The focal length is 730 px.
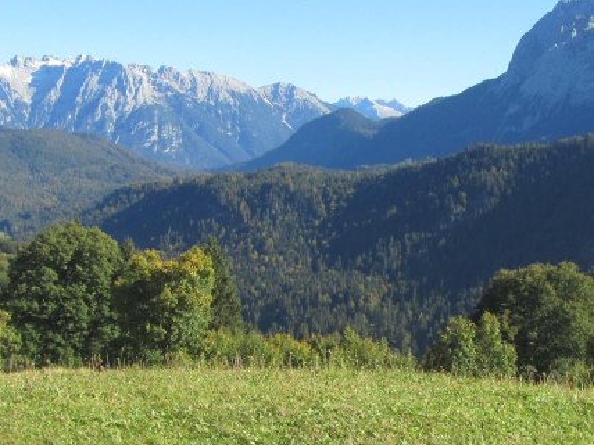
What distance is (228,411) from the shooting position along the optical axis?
38.6ft

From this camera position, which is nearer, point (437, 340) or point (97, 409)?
point (97, 409)

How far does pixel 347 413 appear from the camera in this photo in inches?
451

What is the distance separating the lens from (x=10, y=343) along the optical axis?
46.6 m

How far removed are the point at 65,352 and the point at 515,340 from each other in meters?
33.2

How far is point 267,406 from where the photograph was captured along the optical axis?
39.5 feet

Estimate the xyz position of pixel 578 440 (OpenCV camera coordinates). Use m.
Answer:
(4.16, 3.25, 10.65)

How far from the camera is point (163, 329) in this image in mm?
47038

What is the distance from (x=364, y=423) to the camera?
1091 cm

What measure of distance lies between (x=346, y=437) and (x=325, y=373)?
5416mm

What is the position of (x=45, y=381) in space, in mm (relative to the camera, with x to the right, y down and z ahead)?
(-5191, 3318, 14804)

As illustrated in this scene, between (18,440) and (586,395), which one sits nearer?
(18,440)

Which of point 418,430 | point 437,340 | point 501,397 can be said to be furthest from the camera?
point 437,340

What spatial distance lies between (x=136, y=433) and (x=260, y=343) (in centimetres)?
4985

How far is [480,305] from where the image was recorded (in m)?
65.1

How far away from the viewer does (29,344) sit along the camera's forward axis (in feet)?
159

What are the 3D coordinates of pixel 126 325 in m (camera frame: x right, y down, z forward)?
(-11.77, 7.22, 50.01)

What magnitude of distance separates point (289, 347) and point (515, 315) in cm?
1801

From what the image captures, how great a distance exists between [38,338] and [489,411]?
43.2 meters

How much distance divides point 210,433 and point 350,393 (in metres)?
3.22

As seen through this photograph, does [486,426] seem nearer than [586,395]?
Yes

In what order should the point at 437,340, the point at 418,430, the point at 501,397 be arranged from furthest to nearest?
the point at 437,340 → the point at 501,397 → the point at 418,430

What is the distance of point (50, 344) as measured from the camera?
50.2 m
